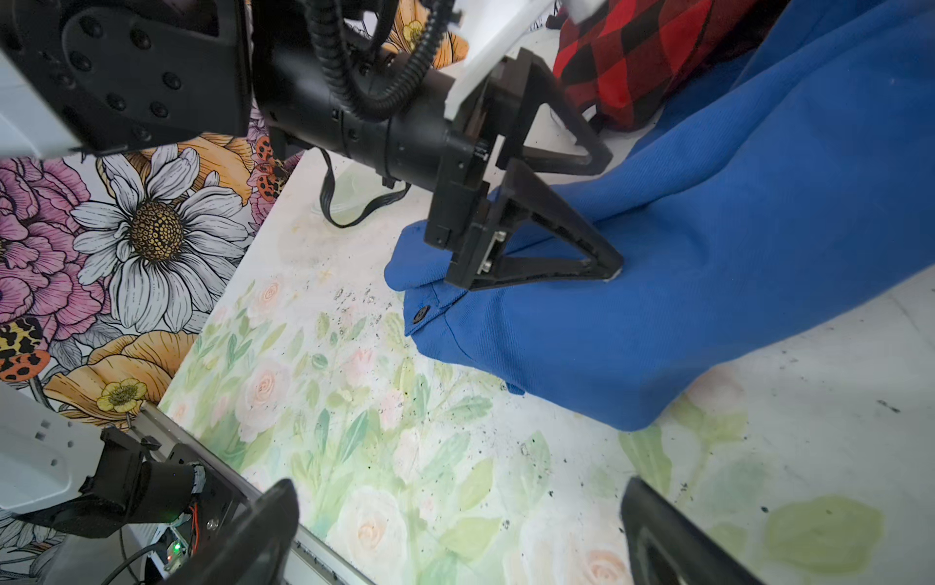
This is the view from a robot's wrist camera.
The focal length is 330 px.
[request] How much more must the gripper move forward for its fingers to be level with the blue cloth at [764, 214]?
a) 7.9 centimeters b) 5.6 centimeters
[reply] a
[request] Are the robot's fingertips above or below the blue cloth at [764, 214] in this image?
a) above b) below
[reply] b
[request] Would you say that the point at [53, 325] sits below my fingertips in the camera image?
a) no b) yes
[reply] a
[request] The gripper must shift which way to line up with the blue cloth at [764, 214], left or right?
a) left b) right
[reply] b
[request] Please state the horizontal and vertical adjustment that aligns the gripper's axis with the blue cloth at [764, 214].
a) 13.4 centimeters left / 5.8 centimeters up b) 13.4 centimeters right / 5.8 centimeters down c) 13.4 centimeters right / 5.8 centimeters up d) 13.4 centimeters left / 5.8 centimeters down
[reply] c
